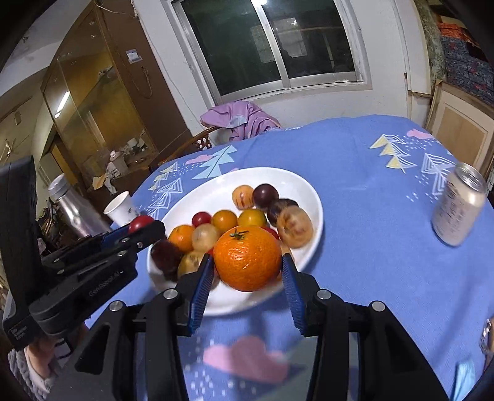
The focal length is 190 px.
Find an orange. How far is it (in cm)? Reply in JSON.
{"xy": [246, 254], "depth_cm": 10.6}
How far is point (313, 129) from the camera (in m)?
0.444
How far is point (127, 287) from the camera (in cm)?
26.3
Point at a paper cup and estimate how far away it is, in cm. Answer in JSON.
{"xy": [120, 209], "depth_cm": 32.9}
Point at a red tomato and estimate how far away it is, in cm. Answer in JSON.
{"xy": [141, 220], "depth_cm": 16.9}
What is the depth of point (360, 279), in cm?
16.8
